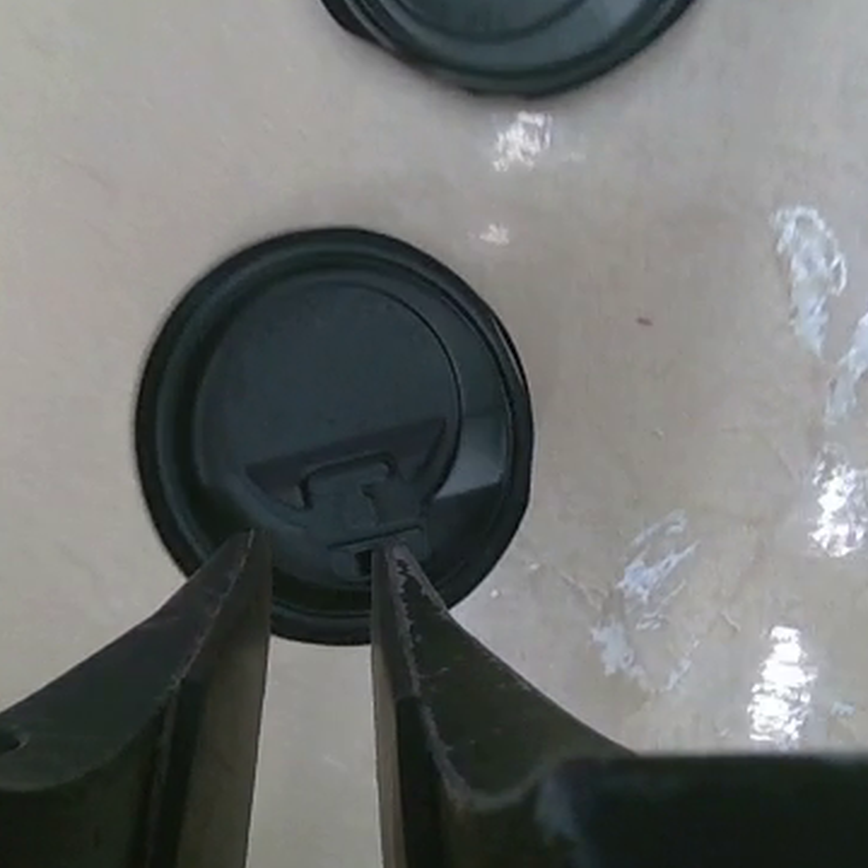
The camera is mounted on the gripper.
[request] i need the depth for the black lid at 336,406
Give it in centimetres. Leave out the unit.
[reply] 22.5
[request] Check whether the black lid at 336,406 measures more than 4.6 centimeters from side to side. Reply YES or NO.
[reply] YES
